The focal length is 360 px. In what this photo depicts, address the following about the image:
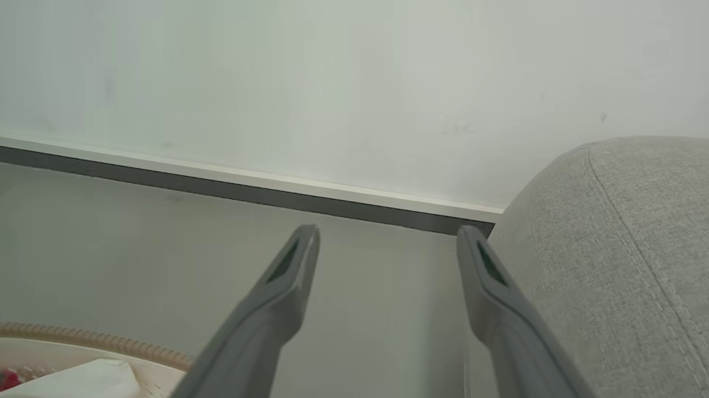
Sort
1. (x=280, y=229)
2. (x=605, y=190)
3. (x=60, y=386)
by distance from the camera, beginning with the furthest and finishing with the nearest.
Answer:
(x=280, y=229)
(x=60, y=386)
(x=605, y=190)

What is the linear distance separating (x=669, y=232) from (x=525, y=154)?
14.72 inches

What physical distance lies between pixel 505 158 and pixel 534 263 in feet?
1.105

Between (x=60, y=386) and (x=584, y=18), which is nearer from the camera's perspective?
(x=60, y=386)

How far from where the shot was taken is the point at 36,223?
2.095 feet

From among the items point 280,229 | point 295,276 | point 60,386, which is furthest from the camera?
point 280,229

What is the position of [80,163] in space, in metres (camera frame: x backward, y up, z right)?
(-0.726, 0.069, -0.530)

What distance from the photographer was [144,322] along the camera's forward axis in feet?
1.604

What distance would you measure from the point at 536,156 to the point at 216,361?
1.765 feet

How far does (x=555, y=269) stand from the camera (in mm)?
197

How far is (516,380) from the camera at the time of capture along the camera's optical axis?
0.199ft

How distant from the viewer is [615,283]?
0.158 meters

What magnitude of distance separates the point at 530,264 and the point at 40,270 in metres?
0.680

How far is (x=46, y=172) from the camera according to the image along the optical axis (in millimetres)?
750

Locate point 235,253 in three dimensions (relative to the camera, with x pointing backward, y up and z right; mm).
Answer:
(-591, -88, -193)

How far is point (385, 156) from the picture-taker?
56.6 cm

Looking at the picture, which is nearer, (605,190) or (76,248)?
(605,190)

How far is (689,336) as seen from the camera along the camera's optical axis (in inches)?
4.76

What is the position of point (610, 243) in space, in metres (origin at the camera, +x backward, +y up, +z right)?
(-0.174, -0.024, 0.139)

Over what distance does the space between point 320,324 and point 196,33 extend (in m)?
0.444

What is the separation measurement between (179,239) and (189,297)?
5.07 inches

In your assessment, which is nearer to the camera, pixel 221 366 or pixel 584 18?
pixel 221 366

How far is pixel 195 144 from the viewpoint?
64.0 cm
